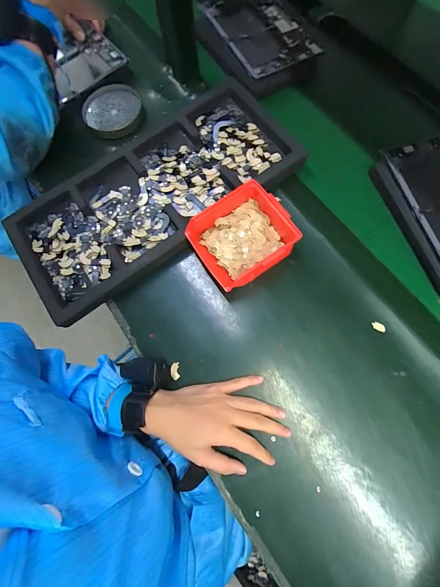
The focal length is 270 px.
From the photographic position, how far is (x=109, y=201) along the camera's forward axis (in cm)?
47.9

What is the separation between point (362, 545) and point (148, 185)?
1.963 ft

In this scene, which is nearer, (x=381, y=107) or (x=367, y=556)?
(x=367, y=556)

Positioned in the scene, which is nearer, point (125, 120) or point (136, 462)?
point (136, 462)

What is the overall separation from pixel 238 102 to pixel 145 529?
0.651 meters

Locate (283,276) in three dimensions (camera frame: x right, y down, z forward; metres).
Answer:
(0.103, -0.028, 0.438)

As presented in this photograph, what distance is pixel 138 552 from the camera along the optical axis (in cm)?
26.1

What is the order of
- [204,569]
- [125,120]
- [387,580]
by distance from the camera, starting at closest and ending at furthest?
[387,580] < [204,569] < [125,120]

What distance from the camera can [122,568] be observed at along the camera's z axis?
239 millimetres

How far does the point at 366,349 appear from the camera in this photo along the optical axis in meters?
0.405

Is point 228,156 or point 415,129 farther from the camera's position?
point 415,129

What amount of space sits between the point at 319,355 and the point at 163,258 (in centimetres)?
28.6

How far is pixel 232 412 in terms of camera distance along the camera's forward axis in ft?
1.180

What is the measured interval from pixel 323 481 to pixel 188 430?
0.192 m

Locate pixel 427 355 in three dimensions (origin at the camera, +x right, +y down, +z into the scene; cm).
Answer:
(29.3, 8.7, 38.6)

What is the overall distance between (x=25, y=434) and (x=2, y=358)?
89 millimetres

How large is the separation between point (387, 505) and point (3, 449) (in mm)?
428

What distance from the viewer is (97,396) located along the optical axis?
365 mm

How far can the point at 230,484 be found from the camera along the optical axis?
37.4 cm

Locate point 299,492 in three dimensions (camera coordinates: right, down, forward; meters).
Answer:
(0.105, 0.262, 0.364)

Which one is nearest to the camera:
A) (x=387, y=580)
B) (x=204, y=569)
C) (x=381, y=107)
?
(x=387, y=580)

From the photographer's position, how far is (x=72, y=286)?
1.459ft

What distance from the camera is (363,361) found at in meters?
0.403
